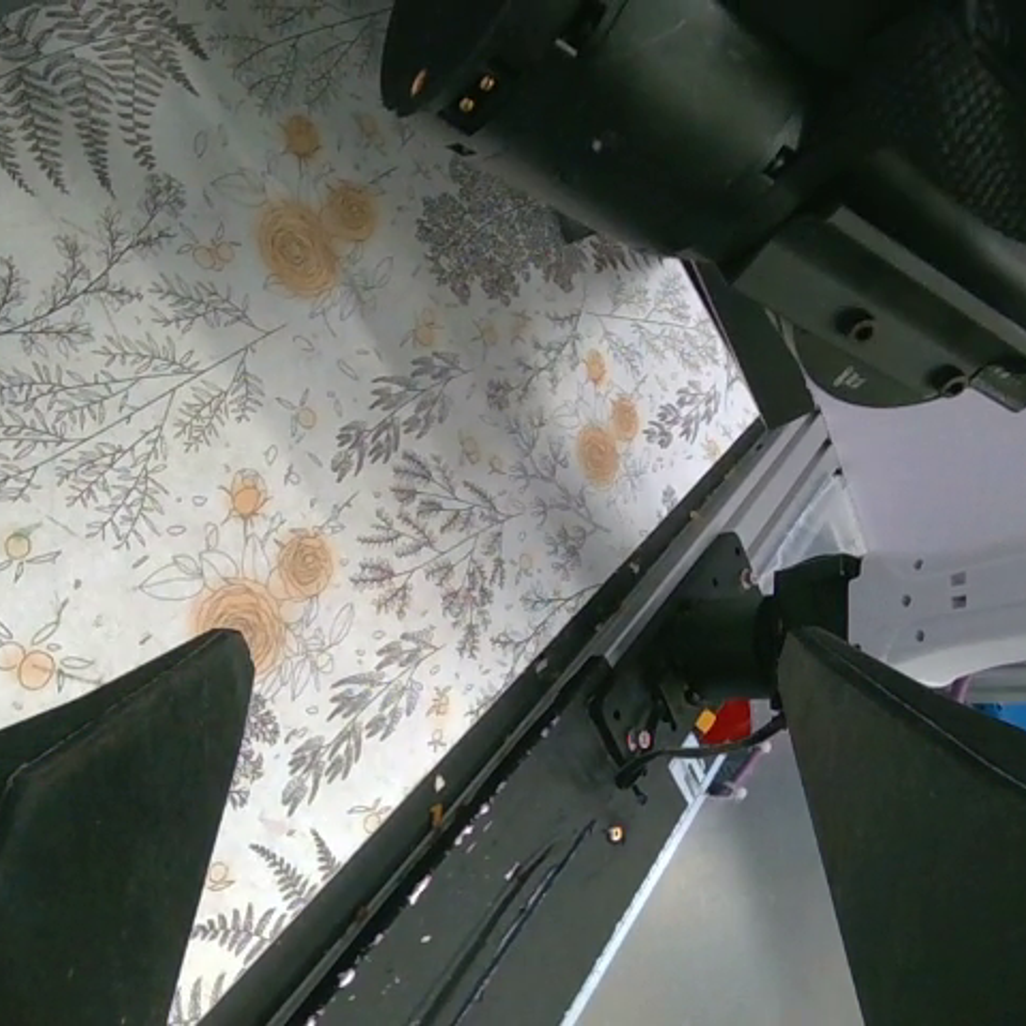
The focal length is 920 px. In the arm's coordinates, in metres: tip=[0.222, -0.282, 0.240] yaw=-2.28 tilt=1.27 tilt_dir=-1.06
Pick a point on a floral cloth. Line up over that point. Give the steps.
Floral cloth: at (122, 364)
Spot straight below the gripper: (5, 694)
Offset right in the picture ≈ 0.025 m
Offset up in the picture ≈ 0.123 m
Picture right, in the arm's axes = (cos(yaw), sin(yaw)) = (cos(-2.28), sin(-2.28)) = (-0.651, -0.759)
Picture up, in the arm's axes = (-sin(yaw), cos(yaw)) = (0.759, -0.651)
Move = offset right · picture right + offset up · picture up = 0.025 · (-0.651, -0.759) + 0.123 · (0.759, -0.651) = (0.077, -0.099) m
Target = tip + move = (0.222, -0.282) + (0.077, -0.099) = (0.299, -0.381) m
Distance to move = √(0.077² + (-0.099)²) = 0.125 m
Lined up before the move (within 0.02 m)? 0.125 ≥ 0.02, so no
